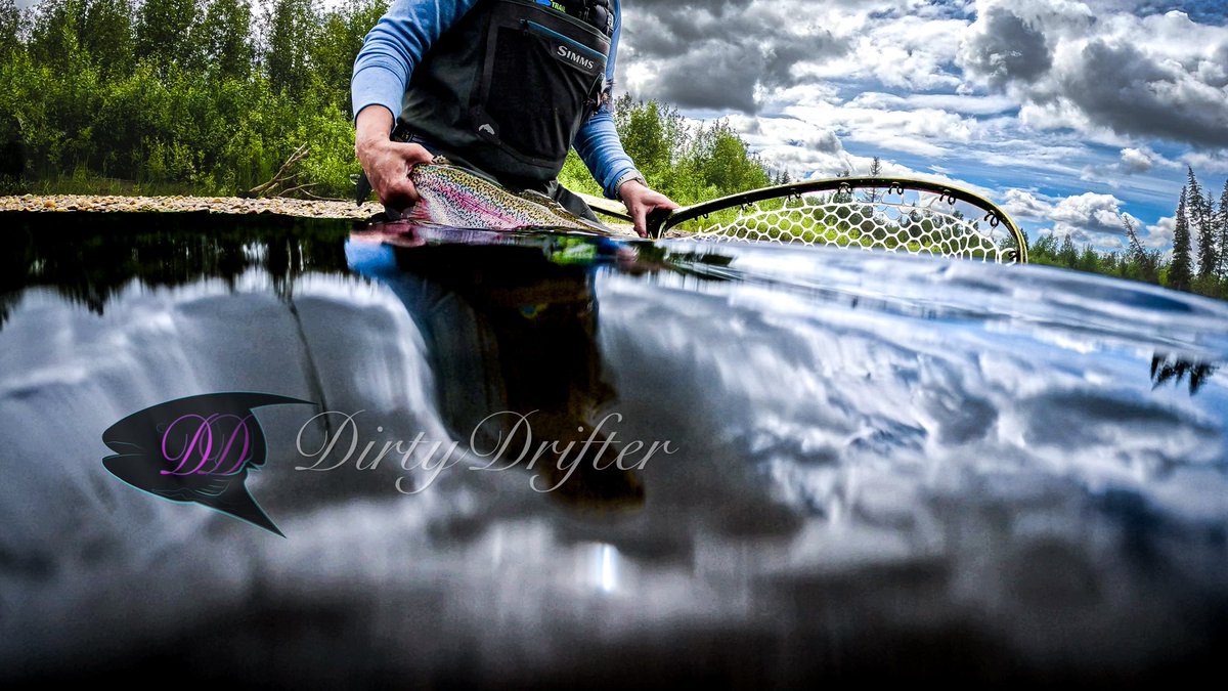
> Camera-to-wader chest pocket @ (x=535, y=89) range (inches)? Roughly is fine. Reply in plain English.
The depth is 64 in.
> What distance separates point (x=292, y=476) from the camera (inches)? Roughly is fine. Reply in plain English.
It's 18 in away.
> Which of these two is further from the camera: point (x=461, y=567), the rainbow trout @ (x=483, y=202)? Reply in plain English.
It would be the rainbow trout @ (x=483, y=202).
